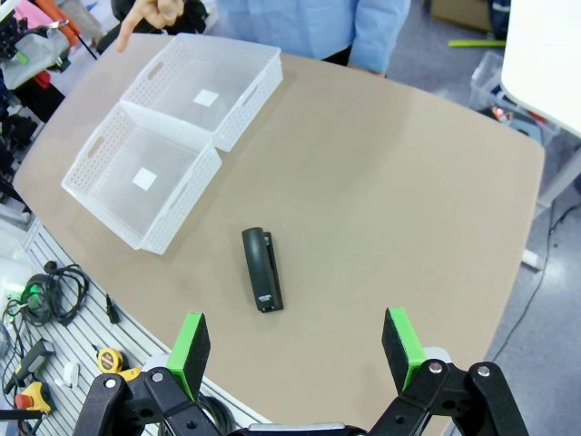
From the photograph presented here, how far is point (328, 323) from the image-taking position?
43.8cm

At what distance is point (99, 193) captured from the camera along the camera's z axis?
61.2 cm

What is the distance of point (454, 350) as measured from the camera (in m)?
0.39

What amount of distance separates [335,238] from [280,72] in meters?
0.34

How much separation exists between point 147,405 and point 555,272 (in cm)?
163.9

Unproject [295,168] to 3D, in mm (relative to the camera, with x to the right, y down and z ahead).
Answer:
(7, -91, 534)

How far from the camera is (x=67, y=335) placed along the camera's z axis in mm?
669

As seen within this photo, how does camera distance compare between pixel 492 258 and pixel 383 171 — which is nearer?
pixel 492 258

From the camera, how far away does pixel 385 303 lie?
431mm

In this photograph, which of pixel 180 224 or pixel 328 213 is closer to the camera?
pixel 328 213

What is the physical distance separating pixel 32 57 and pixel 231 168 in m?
0.51

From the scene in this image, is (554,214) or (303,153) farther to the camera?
(554,214)

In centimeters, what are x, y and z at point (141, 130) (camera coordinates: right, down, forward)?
(-32.6, -20.5, 64.7)

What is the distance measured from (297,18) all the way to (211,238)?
1.512 feet

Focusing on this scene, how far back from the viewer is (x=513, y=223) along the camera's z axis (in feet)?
1.39

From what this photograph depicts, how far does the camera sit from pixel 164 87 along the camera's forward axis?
0.68 metres

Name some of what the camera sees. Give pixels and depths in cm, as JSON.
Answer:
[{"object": "smaller basket", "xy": [238, 82], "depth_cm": 63.3}, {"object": "stapler", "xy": [261, 269], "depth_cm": 43.9}]

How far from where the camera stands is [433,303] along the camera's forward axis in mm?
416
